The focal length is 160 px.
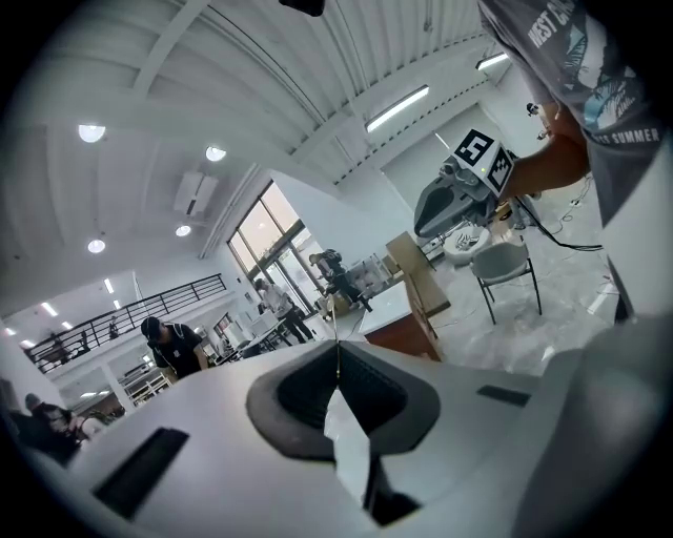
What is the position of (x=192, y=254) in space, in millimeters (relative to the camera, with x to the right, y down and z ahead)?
(-5810, -473, 5165)

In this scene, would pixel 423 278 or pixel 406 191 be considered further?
pixel 406 191

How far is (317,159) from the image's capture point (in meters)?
2.28

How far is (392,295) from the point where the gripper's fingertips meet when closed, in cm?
131.1

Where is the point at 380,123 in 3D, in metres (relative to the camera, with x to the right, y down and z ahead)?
(0.594, -1.926, 1.661)

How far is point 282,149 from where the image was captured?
1.67 metres

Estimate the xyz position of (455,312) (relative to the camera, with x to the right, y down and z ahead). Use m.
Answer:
(1.383, 0.535, 1.539)

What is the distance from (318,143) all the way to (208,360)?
8.971 feet

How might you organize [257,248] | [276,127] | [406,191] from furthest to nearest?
1. [257,248]
2. [406,191]
3. [276,127]

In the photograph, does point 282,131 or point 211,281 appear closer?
point 282,131

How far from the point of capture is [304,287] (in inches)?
196.31

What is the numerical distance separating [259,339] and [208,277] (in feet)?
17.07

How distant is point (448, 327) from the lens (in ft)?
4.71

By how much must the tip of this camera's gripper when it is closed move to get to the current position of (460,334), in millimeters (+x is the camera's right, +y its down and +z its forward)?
(1192, 609, 1124)

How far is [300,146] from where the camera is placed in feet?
5.83

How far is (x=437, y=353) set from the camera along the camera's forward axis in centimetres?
93.1

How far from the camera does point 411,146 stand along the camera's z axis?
3.00 m

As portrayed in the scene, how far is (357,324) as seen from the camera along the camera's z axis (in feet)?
8.42

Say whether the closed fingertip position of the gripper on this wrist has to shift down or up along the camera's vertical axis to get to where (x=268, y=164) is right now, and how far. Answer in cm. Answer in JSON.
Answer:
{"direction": "up", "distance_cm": 118.0}

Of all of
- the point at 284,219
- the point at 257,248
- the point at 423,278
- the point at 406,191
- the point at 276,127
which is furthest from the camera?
the point at 257,248

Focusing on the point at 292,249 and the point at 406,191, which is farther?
the point at 292,249

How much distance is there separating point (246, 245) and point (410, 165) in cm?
572.6

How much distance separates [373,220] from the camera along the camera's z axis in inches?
141.32

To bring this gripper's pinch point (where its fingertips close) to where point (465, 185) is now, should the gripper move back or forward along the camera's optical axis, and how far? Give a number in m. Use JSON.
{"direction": "forward", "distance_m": 0.087}

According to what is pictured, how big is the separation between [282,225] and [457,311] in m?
4.85

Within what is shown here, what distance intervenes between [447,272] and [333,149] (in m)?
2.88

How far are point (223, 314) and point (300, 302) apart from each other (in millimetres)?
4379
